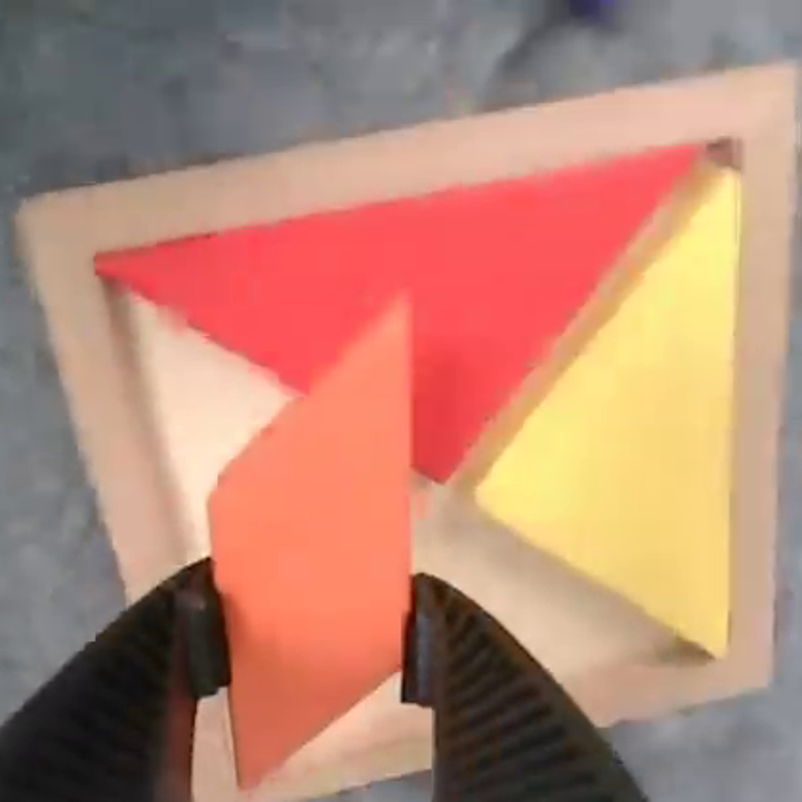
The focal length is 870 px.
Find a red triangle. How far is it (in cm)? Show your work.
Location: (493, 285)
Opposite edges: (397, 199), (449, 475)
Span in pixels = √((449 − 397)² + (475 − 199)²) = 281 px
Real span ≈ 4.9 cm
Distance from the camera = focal length × real span / span in pixels = 870 × 4.9 / 281 = 15.2 cm
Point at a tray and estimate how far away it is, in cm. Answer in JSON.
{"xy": [71, 306], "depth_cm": 13.2}
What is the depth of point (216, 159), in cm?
13.4
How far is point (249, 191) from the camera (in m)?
0.132
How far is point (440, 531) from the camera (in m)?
0.163
